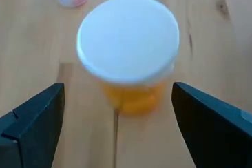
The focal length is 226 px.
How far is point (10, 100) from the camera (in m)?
0.167
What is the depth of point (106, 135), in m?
0.143
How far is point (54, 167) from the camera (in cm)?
13.9
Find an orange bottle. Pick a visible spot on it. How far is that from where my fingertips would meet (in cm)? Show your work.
Where the fingertips would meet: at (125, 97), depth ≈ 10.9 cm
Orange bottle: at (128, 58), depth ≈ 11.2 cm
Ahead = object depth − fingertip depth = 11.2 − 10.9 = 0.3 cm
Right of the fingertips ≈ 0.2 cm
Down from the fingertips ≈ -1.9 cm
Distance = √(ahead² + right² + down²) = √(0.3² + 0.2² + (-1.9)²) = 1.9 cm
